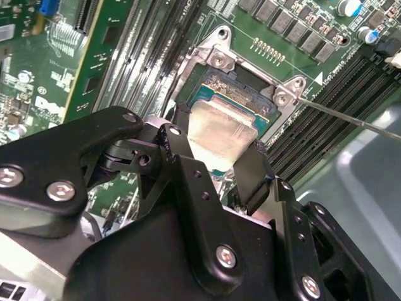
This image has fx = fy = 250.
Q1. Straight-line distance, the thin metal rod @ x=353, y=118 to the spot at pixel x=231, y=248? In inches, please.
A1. Best guess: 3.7 in.

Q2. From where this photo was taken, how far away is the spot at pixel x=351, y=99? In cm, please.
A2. Looks like 15.9 cm.

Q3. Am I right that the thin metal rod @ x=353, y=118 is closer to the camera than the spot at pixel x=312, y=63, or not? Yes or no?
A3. Yes

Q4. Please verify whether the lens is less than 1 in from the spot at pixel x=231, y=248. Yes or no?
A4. No

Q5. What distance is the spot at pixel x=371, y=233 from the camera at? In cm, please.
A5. Roughly 14.4 cm from the viewpoint.

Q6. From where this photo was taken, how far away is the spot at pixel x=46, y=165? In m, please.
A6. 0.064 m or so.

